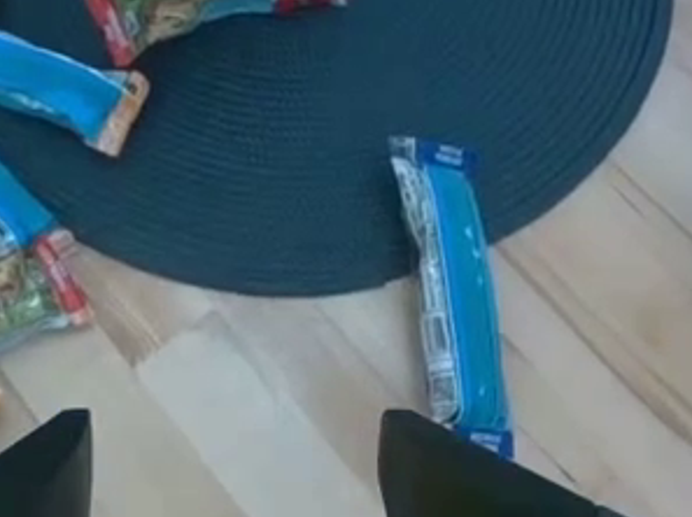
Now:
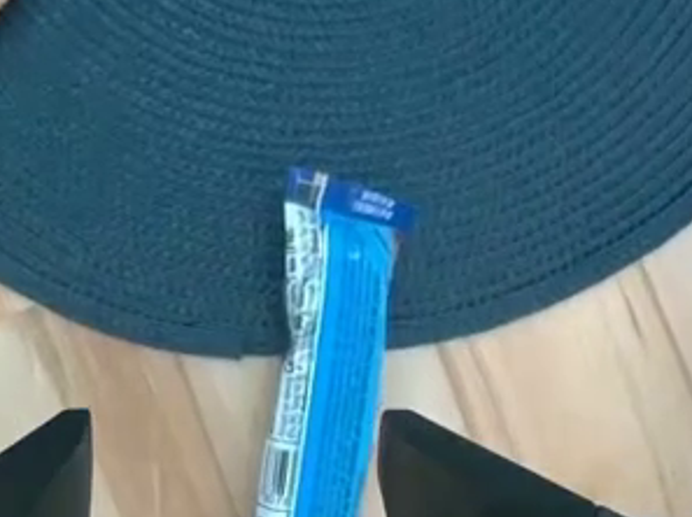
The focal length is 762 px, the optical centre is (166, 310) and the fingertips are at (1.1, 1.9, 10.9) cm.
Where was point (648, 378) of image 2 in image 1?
[654, 234]
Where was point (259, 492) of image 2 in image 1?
[427, 354]
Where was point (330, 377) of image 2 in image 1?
[456, 261]
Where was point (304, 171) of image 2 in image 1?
[397, 138]
